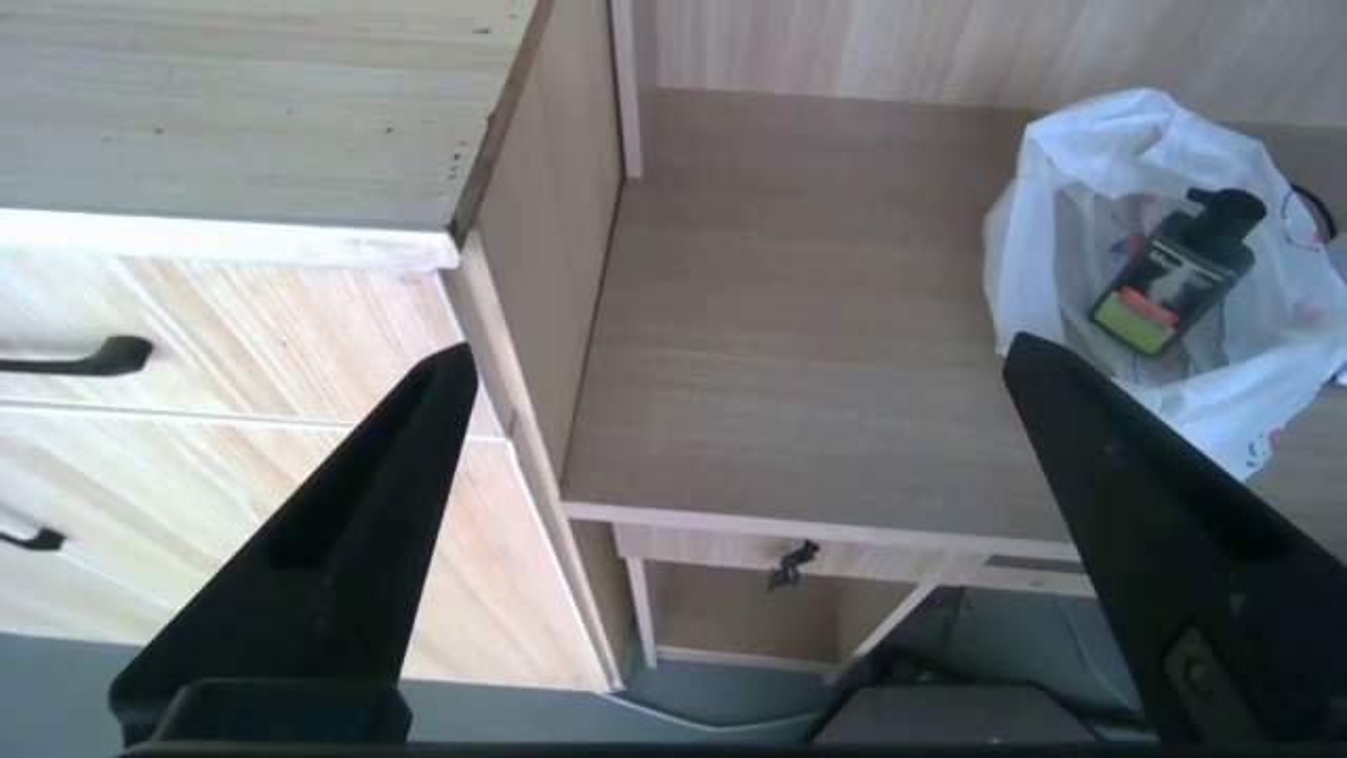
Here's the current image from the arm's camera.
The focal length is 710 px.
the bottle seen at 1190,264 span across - 2 inches.
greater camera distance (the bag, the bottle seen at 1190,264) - The bag.
